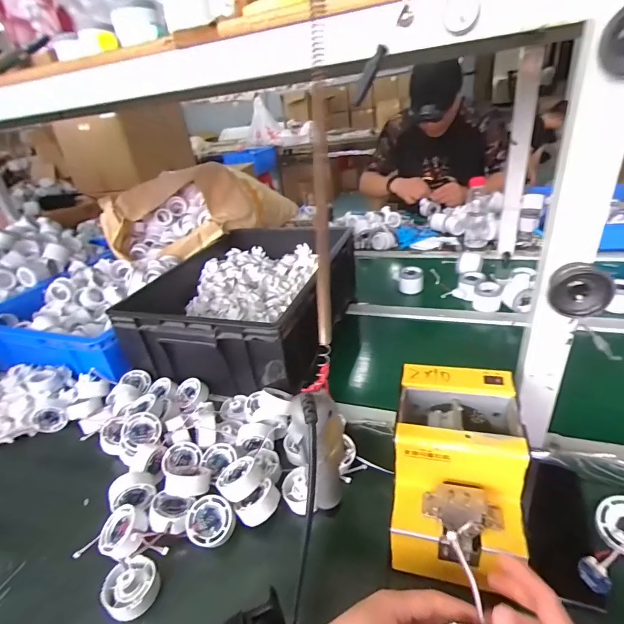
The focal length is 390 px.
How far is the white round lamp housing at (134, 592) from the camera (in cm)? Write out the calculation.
Edge pixels: (130, 557), (130, 621)
Real size ≈ 7.1 cm
Size in pixels = 621 - 557 = 64 px
Distance = focal length * real size / size in pixels = 390 * 7.1 / 64 = 43.3 cm
